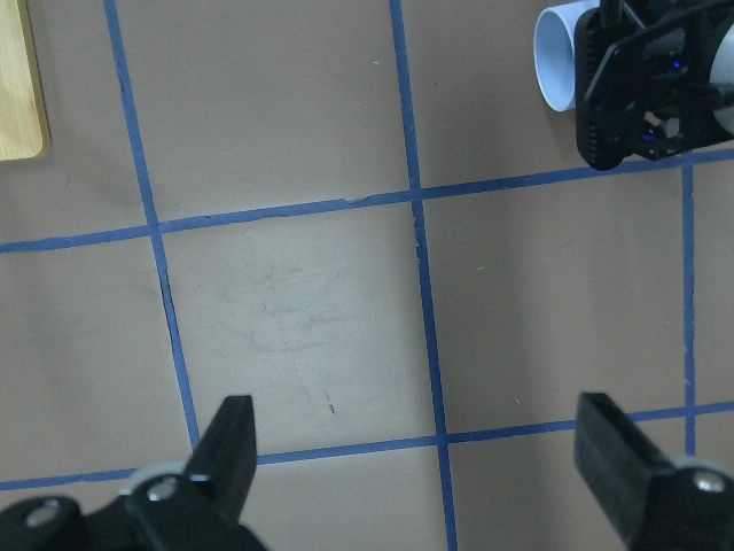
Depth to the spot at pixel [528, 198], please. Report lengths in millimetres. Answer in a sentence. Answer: From the viewpoint of this photo, the spot at pixel [528, 198] is 478 millimeters away.
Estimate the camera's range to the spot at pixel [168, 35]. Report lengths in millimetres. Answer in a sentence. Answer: The spot at pixel [168, 35] has a depth from the camera of 454 millimeters.
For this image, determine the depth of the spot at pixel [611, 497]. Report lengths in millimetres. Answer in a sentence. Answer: Measured from the camera, the spot at pixel [611, 497] is 121 millimeters away.
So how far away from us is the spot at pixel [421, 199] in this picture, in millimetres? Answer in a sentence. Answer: Measured from the camera, the spot at pixel [421, 199] is 479 millimeters away.
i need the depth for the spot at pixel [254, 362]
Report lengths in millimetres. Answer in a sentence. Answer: The distance between the lens and the spot at pixel [254, 362] is 509 millimeters.
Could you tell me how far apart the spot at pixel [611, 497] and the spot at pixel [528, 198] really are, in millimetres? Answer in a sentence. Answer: A string stretched from the spot at pixel [611, 497] to the spot at pixel [528, 198] would measure 385 millimeters.
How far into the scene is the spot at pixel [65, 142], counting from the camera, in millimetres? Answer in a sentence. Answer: The z-distance from the camera to the spot at pixel [65, 142] is 472 millimeters.
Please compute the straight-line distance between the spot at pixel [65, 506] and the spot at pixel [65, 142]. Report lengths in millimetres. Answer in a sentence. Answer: A straight line from the spot at pixel [65, 506] to the spot at pixel [65, 142] would be 463 millimeters long.
